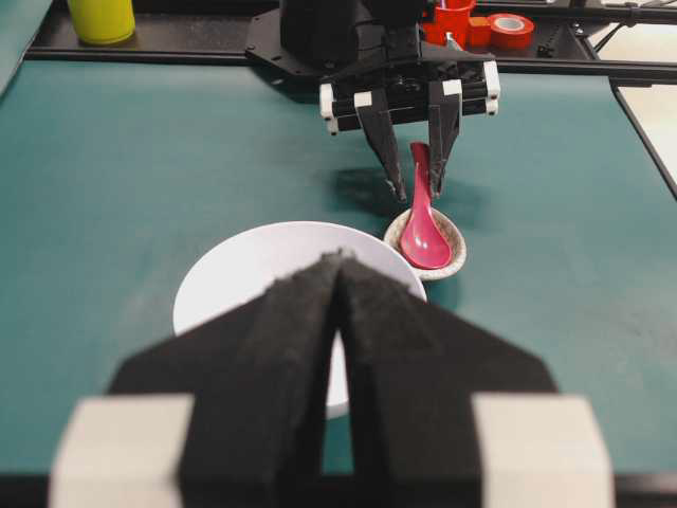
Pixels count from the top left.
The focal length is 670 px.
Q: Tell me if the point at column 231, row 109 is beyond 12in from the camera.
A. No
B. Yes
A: B.
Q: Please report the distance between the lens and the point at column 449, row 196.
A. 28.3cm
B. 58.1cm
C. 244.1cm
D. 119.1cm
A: B.
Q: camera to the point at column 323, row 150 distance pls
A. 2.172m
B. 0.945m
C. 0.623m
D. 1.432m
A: C.
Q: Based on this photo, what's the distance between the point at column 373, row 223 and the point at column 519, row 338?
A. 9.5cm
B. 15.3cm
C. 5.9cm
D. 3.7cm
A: B.
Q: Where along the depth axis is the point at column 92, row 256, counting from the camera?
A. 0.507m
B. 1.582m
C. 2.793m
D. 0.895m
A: A.
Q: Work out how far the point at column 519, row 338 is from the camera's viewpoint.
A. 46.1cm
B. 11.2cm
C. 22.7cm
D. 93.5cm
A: A.
